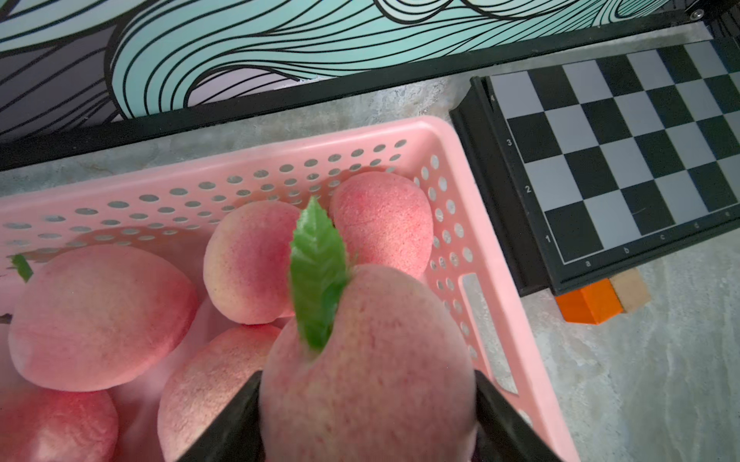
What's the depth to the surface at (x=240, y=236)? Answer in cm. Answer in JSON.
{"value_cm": 14.1}
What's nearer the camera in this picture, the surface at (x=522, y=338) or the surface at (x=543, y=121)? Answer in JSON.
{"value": "surface at (x=522, y=338)"}
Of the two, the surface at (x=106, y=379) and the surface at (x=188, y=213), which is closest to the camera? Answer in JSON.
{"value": "surface at (x=106, y=379)"}
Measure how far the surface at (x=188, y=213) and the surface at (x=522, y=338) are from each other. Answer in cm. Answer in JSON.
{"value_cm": 21.4}
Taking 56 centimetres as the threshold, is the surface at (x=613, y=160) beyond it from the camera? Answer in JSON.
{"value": false}
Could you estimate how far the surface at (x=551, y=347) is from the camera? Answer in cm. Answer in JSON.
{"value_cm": 22.4}
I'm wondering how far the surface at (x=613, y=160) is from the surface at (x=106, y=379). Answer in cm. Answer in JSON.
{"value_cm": 38.5}
